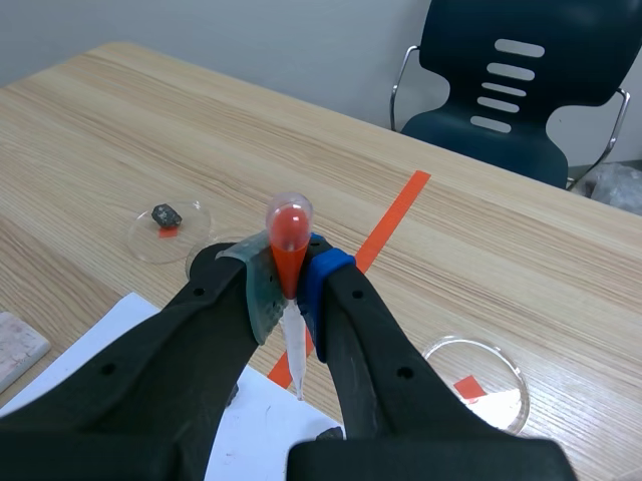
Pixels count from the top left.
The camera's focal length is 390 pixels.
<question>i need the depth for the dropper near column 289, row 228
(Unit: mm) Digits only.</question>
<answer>101</answer>
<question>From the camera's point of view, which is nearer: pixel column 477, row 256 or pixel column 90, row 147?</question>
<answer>pixel column 477, row 256</answer>
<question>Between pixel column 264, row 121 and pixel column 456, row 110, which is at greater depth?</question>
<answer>pixel column 456, row 110</answer>
